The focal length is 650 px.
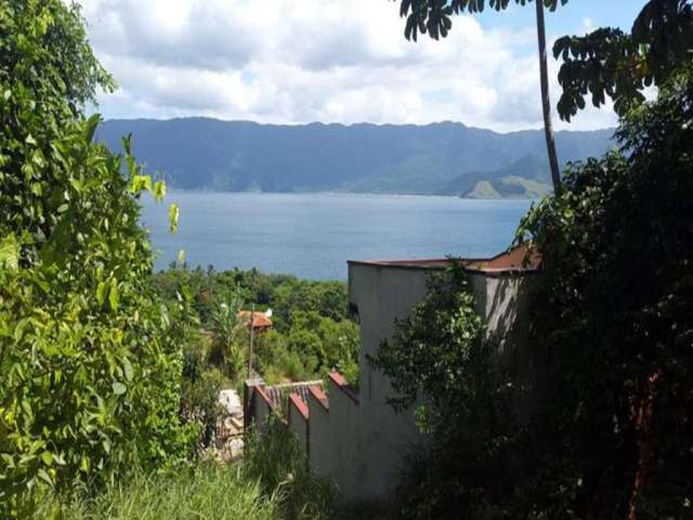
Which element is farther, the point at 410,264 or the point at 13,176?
the point at 410,264

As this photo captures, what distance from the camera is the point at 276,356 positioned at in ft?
75.9

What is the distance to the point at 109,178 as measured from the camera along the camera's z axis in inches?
98.6

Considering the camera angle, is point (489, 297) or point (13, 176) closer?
point (13, 176)

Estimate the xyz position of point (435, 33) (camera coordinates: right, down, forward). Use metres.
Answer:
(1.08, -2.74, 7.80)

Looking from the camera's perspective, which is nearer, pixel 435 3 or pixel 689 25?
pixel 689 25

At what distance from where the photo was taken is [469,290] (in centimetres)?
506

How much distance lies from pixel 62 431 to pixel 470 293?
332 cm

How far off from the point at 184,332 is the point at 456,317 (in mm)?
2011

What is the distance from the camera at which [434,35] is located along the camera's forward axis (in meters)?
7.82

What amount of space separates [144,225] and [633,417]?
3.83 metres

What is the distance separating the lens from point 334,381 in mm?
8062

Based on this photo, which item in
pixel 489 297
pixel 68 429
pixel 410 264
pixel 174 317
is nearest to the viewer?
pixel 68 429

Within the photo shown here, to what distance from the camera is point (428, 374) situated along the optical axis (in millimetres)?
4836

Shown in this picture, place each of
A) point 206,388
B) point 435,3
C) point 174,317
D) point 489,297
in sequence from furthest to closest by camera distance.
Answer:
1. point 206,388
2. point 435,3
3. point 489,297
4. point 174,317

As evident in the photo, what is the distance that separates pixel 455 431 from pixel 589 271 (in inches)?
59.4

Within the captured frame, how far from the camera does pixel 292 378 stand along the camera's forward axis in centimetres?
2264

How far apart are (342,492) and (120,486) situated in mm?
4370

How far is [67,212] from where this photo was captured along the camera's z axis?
2354 millimetres

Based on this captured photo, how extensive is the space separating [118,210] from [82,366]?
2.08 feet

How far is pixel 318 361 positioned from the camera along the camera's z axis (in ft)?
87.5

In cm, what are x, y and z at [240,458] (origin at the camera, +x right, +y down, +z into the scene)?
(-100, 188, 611)

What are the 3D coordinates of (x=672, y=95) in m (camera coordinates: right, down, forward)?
(2.20, -1.10, 4.35)
